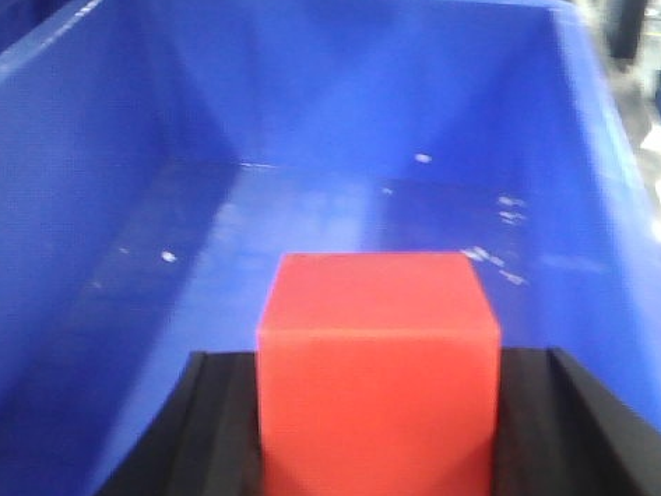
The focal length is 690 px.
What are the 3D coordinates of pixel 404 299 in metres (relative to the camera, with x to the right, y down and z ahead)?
(0.011, 0.008, 0.106)

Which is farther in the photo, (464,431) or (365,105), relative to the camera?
(365,105)

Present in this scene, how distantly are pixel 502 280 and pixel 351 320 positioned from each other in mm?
429

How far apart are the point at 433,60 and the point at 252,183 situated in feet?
0.62

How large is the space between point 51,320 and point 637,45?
0.75m

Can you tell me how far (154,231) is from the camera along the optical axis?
0.55 meters

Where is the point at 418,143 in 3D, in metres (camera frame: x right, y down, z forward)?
(0.075, -0.090, 0.583)

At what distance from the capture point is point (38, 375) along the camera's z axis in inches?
17.54

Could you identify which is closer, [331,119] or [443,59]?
[443,59]

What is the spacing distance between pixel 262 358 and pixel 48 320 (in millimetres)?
403

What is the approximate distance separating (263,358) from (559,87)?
39.1 cm

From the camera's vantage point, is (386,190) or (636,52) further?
(636,52)

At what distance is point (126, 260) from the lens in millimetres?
527

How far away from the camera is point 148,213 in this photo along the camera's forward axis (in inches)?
22.51

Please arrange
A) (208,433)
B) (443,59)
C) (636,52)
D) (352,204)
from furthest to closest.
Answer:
1. (636,52)
2. (352,204)
3. (443,59)
4. (208,433)

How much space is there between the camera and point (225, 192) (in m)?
0.59

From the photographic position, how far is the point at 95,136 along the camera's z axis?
0.50 m

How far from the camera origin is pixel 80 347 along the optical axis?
46.3cm

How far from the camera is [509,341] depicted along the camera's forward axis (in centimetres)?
46.8

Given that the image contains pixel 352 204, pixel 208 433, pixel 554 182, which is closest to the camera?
pixel 208 433

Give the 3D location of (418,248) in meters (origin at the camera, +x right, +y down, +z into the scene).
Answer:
(0.069, 0.000, 0.537)

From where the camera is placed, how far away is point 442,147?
581 millimetres

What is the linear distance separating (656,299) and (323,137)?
380 mm
